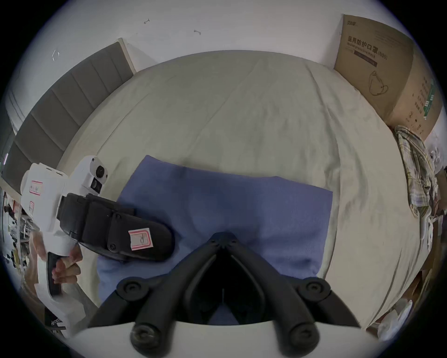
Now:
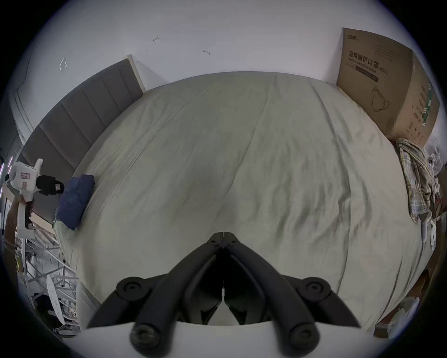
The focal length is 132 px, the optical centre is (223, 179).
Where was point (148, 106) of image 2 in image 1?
[134, 85]
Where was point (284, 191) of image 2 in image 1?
[252, 152]
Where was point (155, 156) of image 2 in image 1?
[128, 127]
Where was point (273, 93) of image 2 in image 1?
[260, 66]
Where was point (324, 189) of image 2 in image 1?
[306, 155]
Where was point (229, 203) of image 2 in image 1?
[186, 164]
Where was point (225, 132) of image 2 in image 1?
[198, 98]
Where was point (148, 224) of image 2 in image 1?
[110, 190]
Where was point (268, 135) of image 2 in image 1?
[243, 100]
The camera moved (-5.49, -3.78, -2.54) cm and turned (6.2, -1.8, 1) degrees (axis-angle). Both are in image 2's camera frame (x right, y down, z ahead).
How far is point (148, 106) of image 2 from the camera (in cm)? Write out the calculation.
In image 1: (134, 85)
Lens distortion: too large to triangulate
Depth ≈ 53.2 cm
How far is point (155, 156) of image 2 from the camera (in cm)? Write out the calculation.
In image 1: (128, 127)
Lens distortion: too large to triangulate
Depth ≈ 29.4 cm
